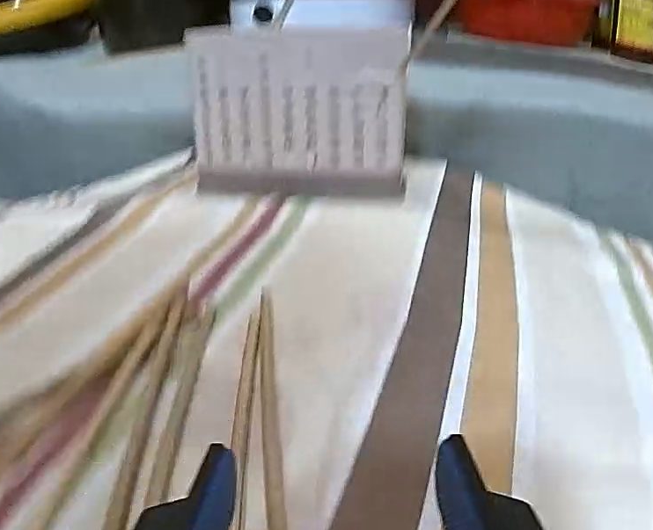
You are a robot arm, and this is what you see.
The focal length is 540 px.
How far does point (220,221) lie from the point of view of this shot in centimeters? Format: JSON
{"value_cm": 42.3}
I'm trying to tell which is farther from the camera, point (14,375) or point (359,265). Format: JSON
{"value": "point (359,265)"}
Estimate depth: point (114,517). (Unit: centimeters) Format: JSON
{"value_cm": 17.3}
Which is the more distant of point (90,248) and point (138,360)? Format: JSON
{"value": "point (90,248)"}
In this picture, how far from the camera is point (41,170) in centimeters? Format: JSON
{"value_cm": 68.8}
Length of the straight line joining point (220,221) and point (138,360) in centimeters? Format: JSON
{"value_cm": 18.1}
